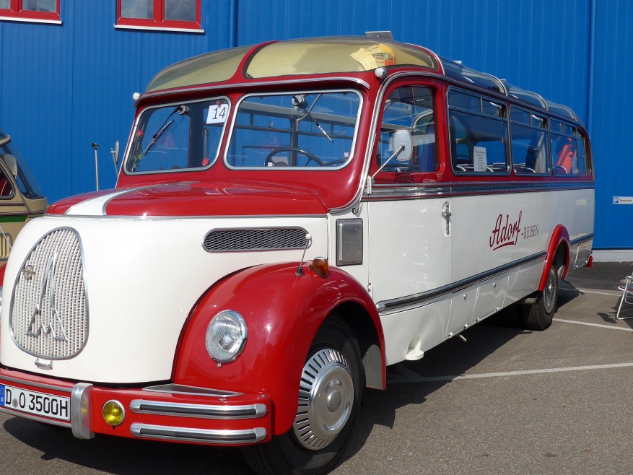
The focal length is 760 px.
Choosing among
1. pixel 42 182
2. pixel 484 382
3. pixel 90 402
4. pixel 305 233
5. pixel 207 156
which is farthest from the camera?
pixel 42 182

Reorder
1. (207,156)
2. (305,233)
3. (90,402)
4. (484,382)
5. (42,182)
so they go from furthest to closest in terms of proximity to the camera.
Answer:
(42,182) → (484,382) → (207,156) → (305,233) → (90,402)

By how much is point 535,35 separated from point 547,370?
9000 mm

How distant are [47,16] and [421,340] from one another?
8769 millimetres

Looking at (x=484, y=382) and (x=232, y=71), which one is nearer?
(x=232, y=71)

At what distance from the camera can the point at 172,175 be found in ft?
16.0

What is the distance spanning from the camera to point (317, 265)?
3.74 m

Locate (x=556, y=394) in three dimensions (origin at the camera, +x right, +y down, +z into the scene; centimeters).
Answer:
(173, 113, 553)

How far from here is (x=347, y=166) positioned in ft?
14.3

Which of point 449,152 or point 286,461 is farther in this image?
point 449,152

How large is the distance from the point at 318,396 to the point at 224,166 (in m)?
1.64

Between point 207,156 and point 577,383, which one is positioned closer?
point 207,156

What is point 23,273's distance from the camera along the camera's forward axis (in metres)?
3.64

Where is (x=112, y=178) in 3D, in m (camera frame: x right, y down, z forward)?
(-3.70, -1.07, 13.68)

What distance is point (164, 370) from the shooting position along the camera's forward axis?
11.3 feet

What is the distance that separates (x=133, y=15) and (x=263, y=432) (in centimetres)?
970

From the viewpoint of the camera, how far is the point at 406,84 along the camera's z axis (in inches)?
188

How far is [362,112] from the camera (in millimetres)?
4448

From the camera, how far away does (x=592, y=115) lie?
1397 centimetres

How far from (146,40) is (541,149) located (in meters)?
6.54

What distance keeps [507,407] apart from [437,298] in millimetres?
889

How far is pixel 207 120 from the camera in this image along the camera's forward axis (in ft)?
15.8

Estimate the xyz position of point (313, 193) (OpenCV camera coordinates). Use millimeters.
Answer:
(-16, -243, 4203)
